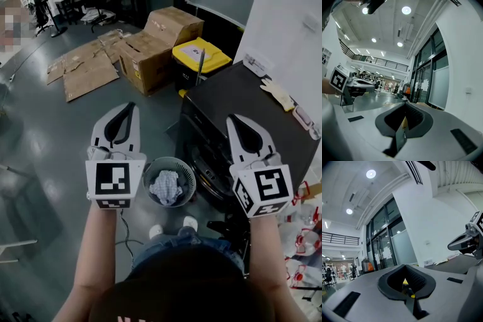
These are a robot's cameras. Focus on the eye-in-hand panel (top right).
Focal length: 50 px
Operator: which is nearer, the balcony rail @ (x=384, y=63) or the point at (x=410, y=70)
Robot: The point at (x=410, y=70)
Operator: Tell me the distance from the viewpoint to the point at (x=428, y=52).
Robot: 7.4 feet
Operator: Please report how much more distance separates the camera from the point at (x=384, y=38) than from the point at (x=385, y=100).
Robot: 4.2 feet
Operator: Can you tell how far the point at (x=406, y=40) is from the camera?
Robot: 12.0 feet
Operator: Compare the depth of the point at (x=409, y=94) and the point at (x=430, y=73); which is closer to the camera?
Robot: The point at (x=430, y=73)
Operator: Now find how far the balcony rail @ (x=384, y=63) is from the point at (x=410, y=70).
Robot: 10.2 feet
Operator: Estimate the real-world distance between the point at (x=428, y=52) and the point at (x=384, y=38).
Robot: 16.4 feet
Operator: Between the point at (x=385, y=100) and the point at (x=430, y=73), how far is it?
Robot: 9.5 feet
